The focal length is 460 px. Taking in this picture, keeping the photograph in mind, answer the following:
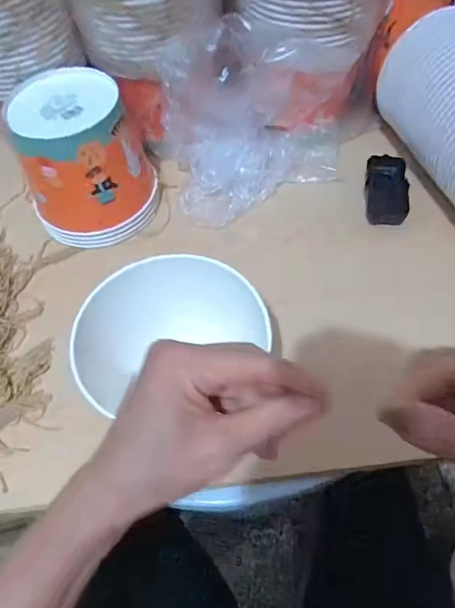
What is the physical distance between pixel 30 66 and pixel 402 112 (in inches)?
19.02

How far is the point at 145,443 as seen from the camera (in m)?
0.23

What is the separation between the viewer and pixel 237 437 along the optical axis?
24.9 centimetres

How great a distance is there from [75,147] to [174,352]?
355 mm

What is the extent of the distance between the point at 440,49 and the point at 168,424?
1.908 ft

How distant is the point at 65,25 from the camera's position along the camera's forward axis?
22.13 inches

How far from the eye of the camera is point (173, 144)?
2.047ft

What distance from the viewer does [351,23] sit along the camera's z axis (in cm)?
55.1

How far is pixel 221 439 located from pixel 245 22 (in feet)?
1.55

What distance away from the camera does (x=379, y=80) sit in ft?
2.08

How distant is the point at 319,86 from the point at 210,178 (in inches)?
7.20

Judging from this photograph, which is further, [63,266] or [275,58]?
[63,266]

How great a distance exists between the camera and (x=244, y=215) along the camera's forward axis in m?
0.63

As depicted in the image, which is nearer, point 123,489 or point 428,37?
point 123,489

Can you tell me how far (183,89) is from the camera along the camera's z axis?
1.845ft

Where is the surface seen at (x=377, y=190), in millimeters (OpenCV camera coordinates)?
(200, -151, 620)

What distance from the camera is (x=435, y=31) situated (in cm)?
56.8

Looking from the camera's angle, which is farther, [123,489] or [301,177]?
[301,177]

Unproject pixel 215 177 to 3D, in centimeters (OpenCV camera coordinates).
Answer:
(-1.6, -16.8, 62.1)

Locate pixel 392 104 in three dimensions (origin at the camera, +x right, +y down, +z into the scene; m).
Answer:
(0.225, -0.271, 0.633)

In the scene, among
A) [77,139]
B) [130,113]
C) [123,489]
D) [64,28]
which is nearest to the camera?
[123,489]

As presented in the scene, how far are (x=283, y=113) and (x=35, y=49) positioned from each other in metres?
0.32

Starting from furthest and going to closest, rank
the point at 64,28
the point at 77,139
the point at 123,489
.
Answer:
the point at 64,28
the point at 77,139
the point at 123,489
